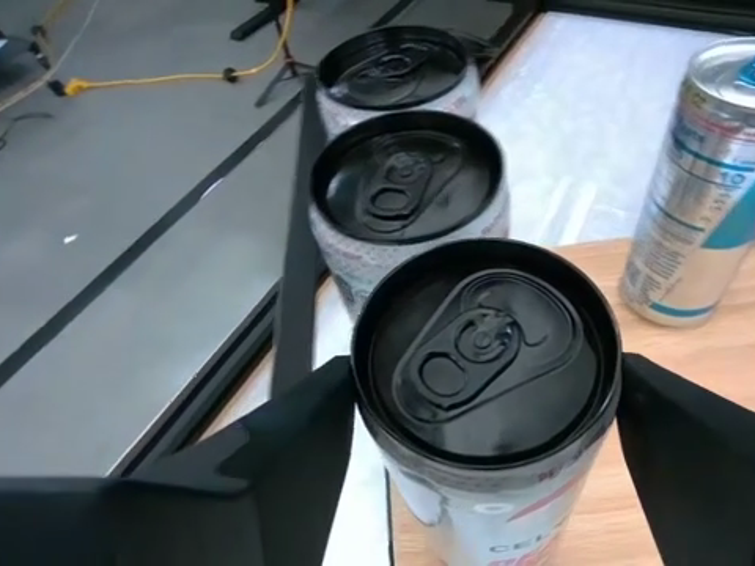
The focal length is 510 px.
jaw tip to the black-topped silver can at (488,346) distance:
1 cm
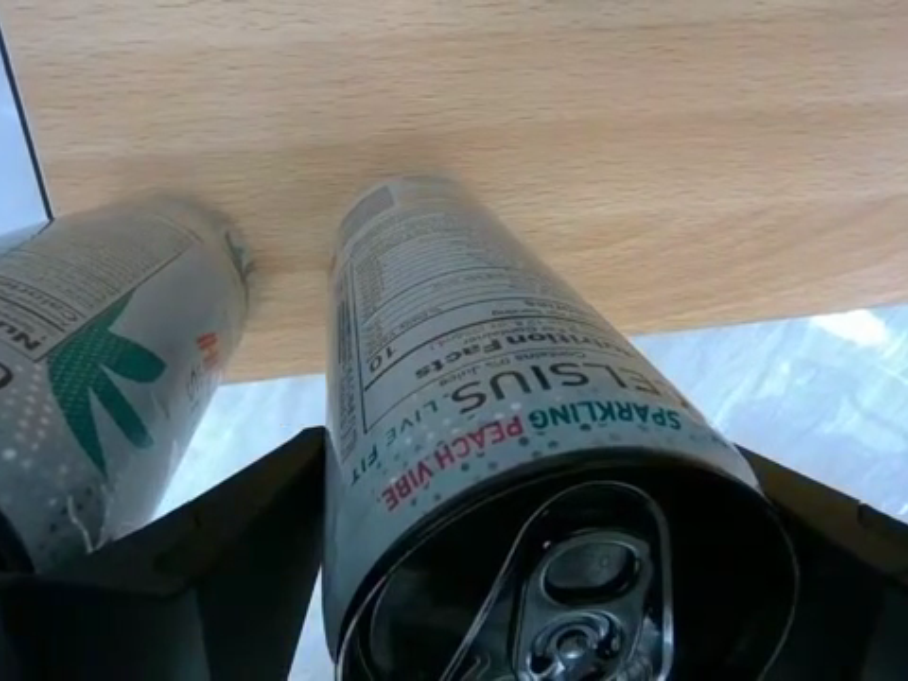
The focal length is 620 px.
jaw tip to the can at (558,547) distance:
4 cm
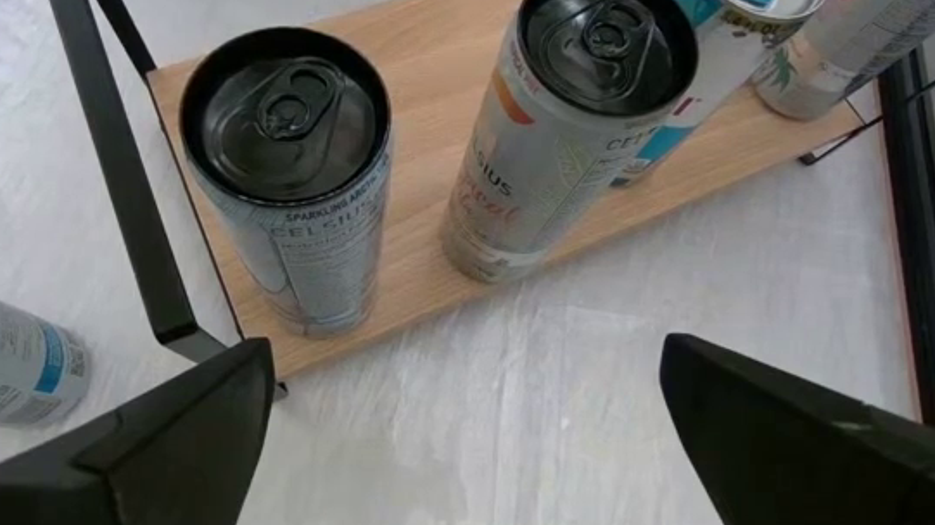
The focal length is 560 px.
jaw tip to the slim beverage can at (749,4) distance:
19 cm
